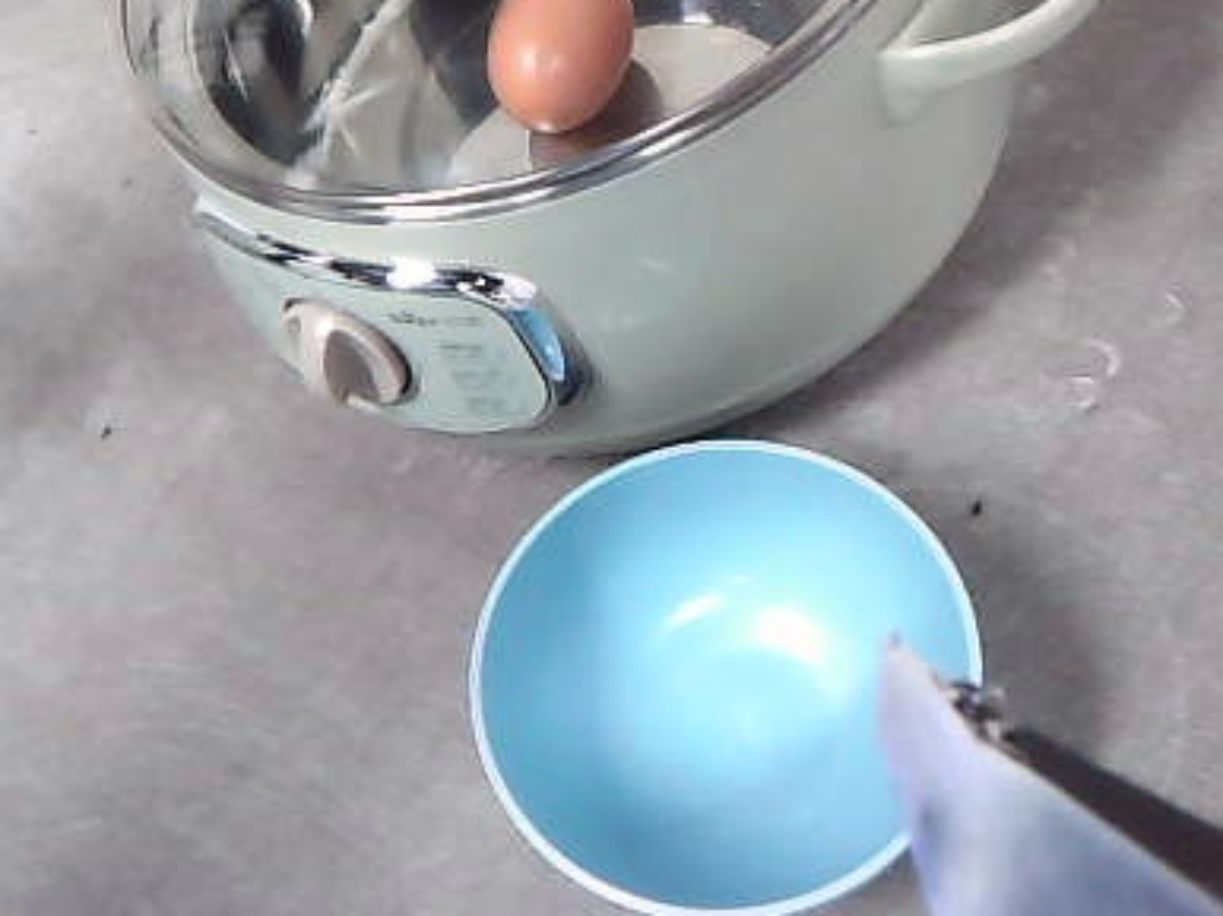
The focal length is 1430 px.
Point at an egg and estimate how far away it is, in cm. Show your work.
Position in the image: (559, 45)
Endpoints: (496, 10), (623, 74)
Span in the image = sqrt((623 - 496)**2 + (74 - 10)**2) = 142 px
Actual span ~ 4.3 cm
Depth = focal length * actual span / span in the image = 1430 * 4.3 / 142 = 43.3 cm
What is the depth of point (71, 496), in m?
0.52
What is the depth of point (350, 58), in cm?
46.8
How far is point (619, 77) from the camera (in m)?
0.43
